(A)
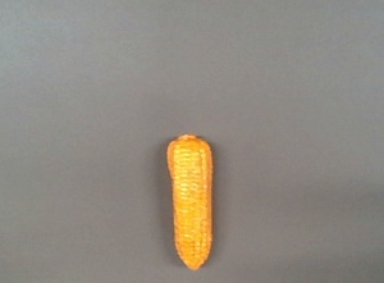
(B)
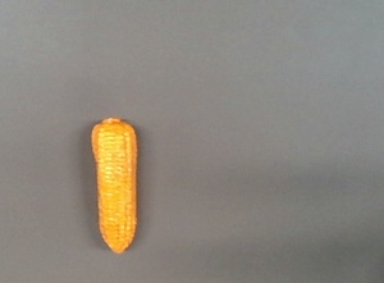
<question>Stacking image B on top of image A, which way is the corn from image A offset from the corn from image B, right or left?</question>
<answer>right</answer>
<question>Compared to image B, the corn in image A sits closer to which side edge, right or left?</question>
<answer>right</answer>
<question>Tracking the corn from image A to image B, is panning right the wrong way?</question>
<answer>yes</answer>
